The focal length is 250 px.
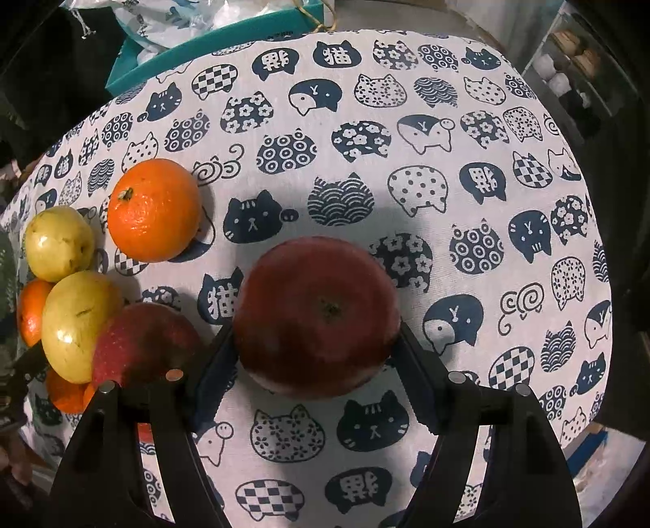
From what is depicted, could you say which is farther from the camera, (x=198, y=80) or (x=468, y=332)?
(x=198, y=80)

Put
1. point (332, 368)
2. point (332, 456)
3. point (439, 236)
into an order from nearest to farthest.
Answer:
point (332, 368) < point (332, 456) < point (439, 236)

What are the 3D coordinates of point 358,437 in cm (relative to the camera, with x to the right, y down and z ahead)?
(2.5, 9.8, 11.4)

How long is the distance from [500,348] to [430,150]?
14.0cm

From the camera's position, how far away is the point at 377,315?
0.092 meters

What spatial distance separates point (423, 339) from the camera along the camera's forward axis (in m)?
0.128

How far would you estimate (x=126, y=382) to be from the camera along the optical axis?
0.239ft

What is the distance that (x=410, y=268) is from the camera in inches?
5.39

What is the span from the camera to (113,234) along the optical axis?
0.108 metres

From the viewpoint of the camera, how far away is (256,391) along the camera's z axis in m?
0.127

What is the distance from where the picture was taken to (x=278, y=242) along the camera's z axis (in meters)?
0.146

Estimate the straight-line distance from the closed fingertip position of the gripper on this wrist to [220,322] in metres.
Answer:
0.057

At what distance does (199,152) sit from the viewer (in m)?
0.158

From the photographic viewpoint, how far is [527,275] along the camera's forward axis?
0.398 feet

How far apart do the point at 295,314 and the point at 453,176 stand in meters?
0.139

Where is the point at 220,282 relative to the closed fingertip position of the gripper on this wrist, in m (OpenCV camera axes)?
(-0.057, -0.024, 0.014)

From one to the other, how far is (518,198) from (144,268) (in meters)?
0.270

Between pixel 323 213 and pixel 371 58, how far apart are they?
14.6 centimetres

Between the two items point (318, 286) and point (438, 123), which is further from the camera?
point (438, 123)

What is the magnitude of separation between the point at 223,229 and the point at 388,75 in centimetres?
17.5

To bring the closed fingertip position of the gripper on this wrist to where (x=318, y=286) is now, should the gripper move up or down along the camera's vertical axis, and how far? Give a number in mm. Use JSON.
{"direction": "up", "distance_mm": 28}

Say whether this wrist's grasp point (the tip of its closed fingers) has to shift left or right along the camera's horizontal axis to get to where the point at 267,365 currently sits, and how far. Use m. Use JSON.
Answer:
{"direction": "left", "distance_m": 0.019}

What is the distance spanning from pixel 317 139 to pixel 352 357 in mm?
137

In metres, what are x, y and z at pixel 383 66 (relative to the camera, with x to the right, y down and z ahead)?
(0.057, -0.161, 0.153)

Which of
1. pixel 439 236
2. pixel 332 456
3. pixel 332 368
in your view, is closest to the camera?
pixel 332 368

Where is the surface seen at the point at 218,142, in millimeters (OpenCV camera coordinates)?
(-70, -87, 158)
